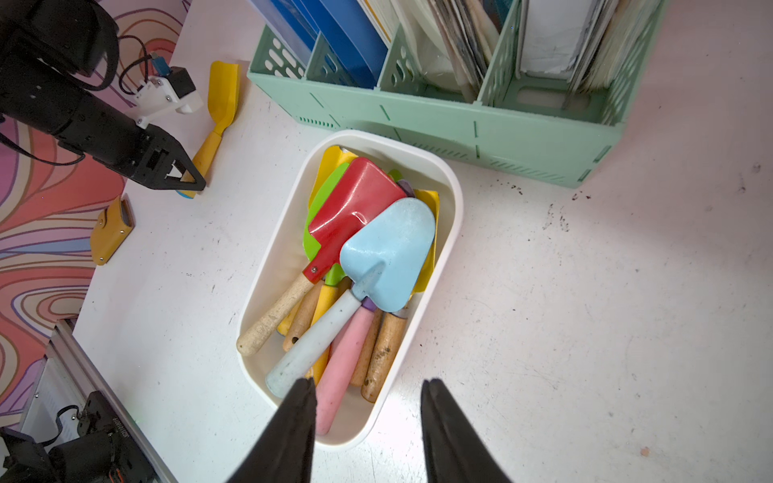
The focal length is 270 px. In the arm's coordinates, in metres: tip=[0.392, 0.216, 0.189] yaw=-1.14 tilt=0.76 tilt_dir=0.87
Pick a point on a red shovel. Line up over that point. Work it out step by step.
Red shovel: pixel (355, 200)
Going straight down, the gripper lands at: (444, 338)
Error right in the image ≈ -0.068 m
Error up in the image ≈ 0.116 m
Image right, in the arm's axes = (cos(yaw), sin(yaw)) = (cos(-1.14), sin(-1.14)) = (0.418, -0.909)
Image up, in the arm's axes = (-sin(yaw), cos(yaw)) = (0.909, 0.418)
Move = error right × image right + error up × image up = -0.068 × (0.418, -0.909) + 0.116 × (0.909, 0.418) = (0.077, 0.110) m
New position = tip + move = (0.392, 0.216) + (0.077, 0.110) = (0.469, 0.326) m
Distance to move = √(0.077² + 0.110²) = 0.134 m
Lined up before the move (within 0.02 m)? 0.134 ≥ 0.02, so no
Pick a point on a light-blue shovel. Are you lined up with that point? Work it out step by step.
Light-blue shovel: pixel (393, 242)
Going straight down, the gripper lands at: (444, 338)
Error right in the image ≈ -0.033 m
Error up in the image ≈ 0.078 m
Image right, in the arm's axes = (cos(yaw), sin(yaw)) = (cos(-1.14), sin(-1.14)) = (0.418, -0.909)
Image up, in the arm's axes = (-sin(yaw), cos(yaw)) = (0.909, 0.418)
Move = error right × image right + error up × image up = -0.033 × (0.418, -0.909) + 0.078 × (0.909, 0.418) = (0.057, 0.063) m
New position = tip + move = (0.392, 0.216) + (0.057, 0.063) = (0.449, 0.279) m
Distance to move = √(0.057² + 0.063²) = 0.085 m
Lined up (within 0.02 m)? 0.085 ≥ 0.02, so no
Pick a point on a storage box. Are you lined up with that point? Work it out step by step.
Storage box: pixel (457, 196)
Going straight down, the gripper lands at: (444, 338)
Error right in the image ≈ 0.024 m
Error up in the image ≈ 0.105 m
Image right, in the arm's axes = (cos(yaw), sin(yaw)) = (cos(-1.14), sin(-1.14)) = (0.418, -0.909)
Image up, in the arm's axes = (-sin(yaw), cos(yaw)) = (0.909, 0.418)
Move = error right × image right + error up × image up = 0.024 × (0.418, -0.909) + 0.105 × (0.909, 0.418) = (0.105, 0.022) m
New position = tip + move = (0.392, 0.216) + (0.105, 0.022) = (0.497, 0.238) m
Distance to move = √(0.105² + 0.022²) = 0.107 m
Lined up (within 0.02 m)? 0.107 ≥ 0.02, so no
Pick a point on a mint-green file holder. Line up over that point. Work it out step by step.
Mint-green file holder: pixel (439, 121)
Going straight down, the gripper lands at: (444, 338)
Error right in the image ≈ 0.013 m
Error up in the image ≈ 0.165 m
Image right, in the arm's axes = (cos(yaw), sin(yaw)) = (cos(-1.14), sin(-1.14)) = (0.418, -0.909)
Image up, in the arm's axes = (-sin(yaw), cos(yaw)) = (0.909, 0.418)
Move = error right × image right + error up × image up = 0.013 × (0.418, -0.909) + 0.165 × (0.909, 0.418) = (0.155, 0.057) m
New position = tip + move = (0.392, 0.216) + (0.155, 0.057) = (0.547, 0.273) m
Distance to move = √(0.155² + 0.057²) = 0.165 m
Lined up before the move (within 0.02 m)? 0.165 ≥ 0.02, so no
